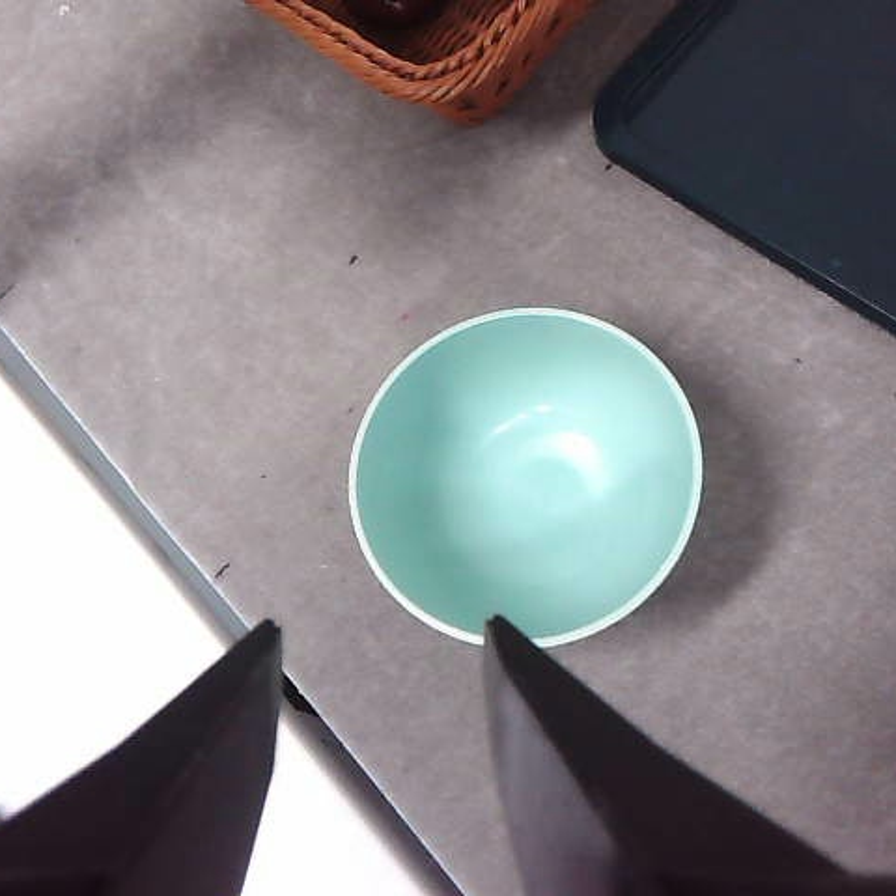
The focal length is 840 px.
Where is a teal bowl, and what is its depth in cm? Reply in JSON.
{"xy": [523, 480], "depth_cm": 33.6}
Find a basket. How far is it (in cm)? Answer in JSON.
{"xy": [462, 64], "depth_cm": 33.6}
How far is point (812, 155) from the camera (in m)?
0.338
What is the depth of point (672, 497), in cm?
28.0
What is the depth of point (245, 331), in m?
0.410
